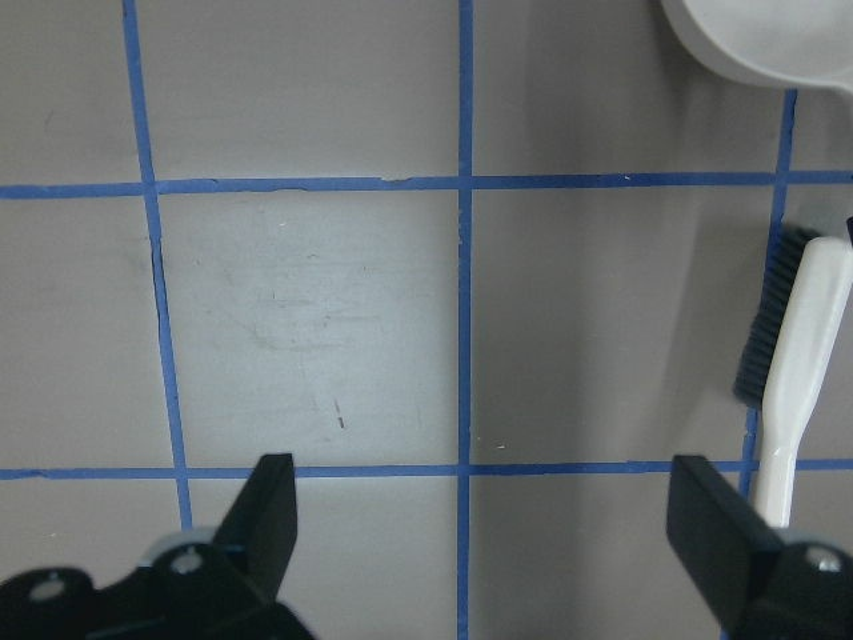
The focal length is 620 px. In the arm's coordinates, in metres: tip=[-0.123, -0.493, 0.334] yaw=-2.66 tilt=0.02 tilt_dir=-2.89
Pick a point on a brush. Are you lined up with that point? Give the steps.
Brush: pixel (809, 270)
Going straight down, the gripper lands at: (451, 277)
Error right in the image ≈ 0.247 m
Error up in the image ≈ 0.010 m
Image right, in the arm's axes = (cos(yaw), sin(yaw)) = (cos(-2.66), sin(-2.66)) = (-0.886, -0.463)
Image up, in the arm's axes = (-sin(yaw), cos(yaw)) = (0.463, -0.886)
Move = error right * image right + error up * image up = 0.247 * (-0.886, -0.463) + 0.010 * (0.463, -0.886) = (-0.214, -0.123) m
Target = tip + move = (-0.123, -0.493) + (-0.214, -0.123) = (-0.337, -0.616) m
Distance to move = sqrt((-0.214)^2 + (-0.123)^2) = 0.247 m
Lined up (within 0.02 m)? 0.247 >= 0.02, so no
